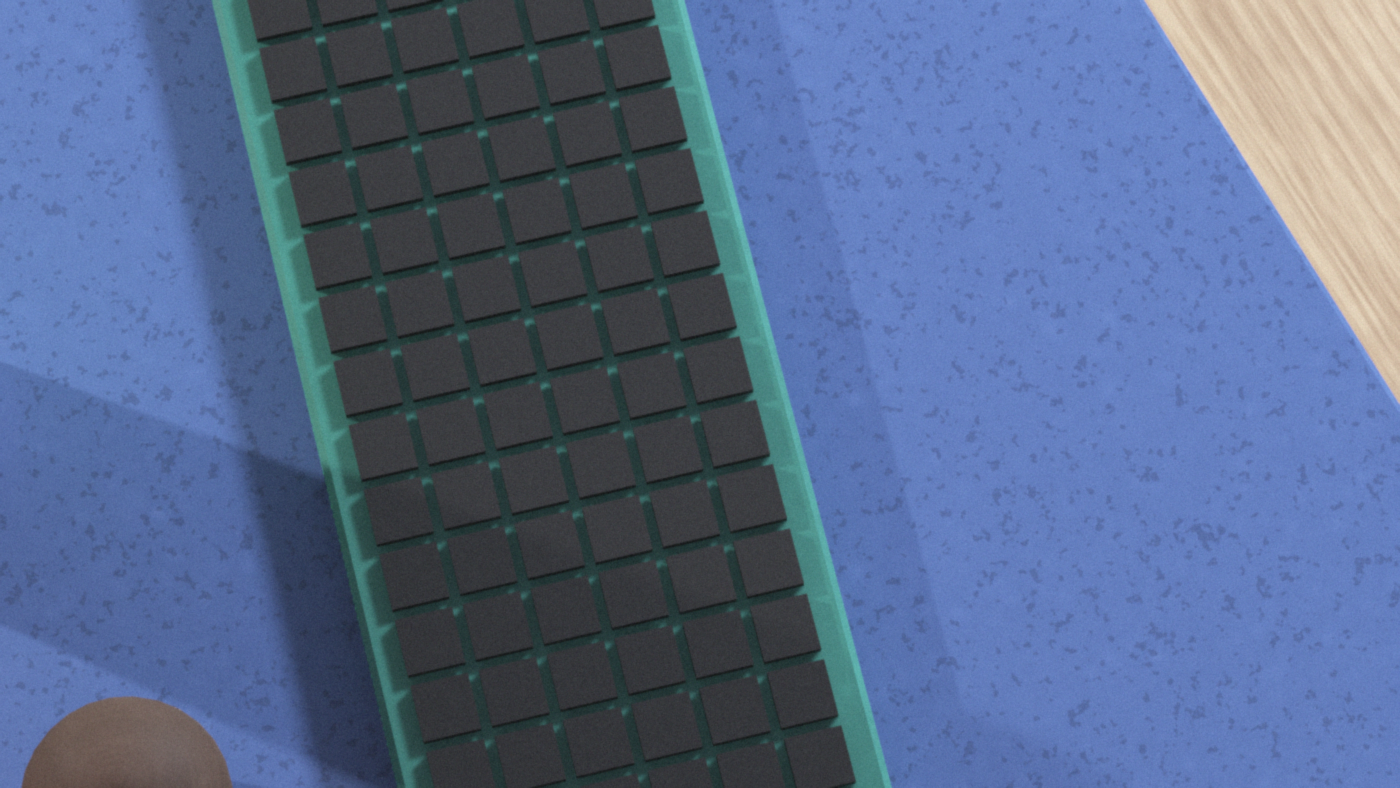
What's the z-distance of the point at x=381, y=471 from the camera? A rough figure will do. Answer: About 5 ft
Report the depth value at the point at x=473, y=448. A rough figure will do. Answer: About 5 ft
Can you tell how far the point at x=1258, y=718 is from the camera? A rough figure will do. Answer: About 5 ft
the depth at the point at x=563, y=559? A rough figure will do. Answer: About 5 ft
